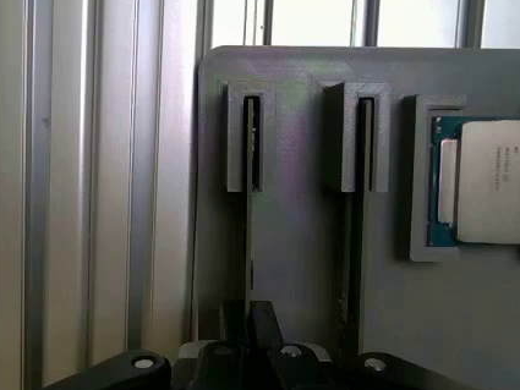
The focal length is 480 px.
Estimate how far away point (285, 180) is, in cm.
17.4
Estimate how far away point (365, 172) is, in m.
0.147
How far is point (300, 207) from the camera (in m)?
0.175
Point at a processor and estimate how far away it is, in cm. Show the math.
Position in the image: (504, 182)
Edge pixels: (505, 243), (507, 118)
Apparent size = √((507 - 505)² + (243 - 118)²) = 125 px
Real size ≈ 4.2 cm
Depth = focal length × real size / apparent size = 480 × 4.2 / 125 = 16.1 cm
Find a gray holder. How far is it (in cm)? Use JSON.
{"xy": [477, 344], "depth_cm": 17.9}
